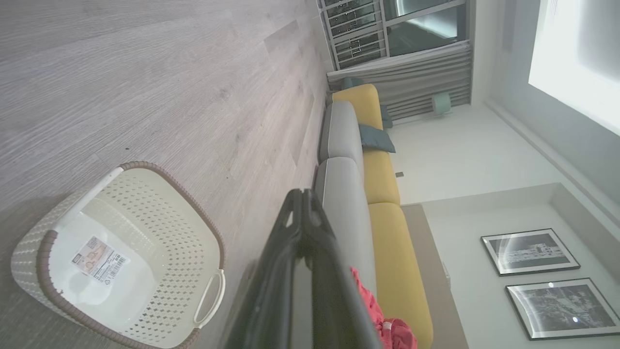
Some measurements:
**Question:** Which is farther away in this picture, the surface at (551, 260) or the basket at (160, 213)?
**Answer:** the surface at (551, 260)

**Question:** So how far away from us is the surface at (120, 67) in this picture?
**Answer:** 0.5 metres

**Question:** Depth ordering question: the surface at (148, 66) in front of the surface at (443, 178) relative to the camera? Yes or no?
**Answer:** yes

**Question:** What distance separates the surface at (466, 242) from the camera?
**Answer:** 2.4 metres

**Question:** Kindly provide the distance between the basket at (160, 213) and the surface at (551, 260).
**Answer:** 3.1 metres

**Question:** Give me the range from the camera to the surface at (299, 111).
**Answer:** 1.9 metres

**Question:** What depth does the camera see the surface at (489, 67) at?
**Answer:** 3.5 metres

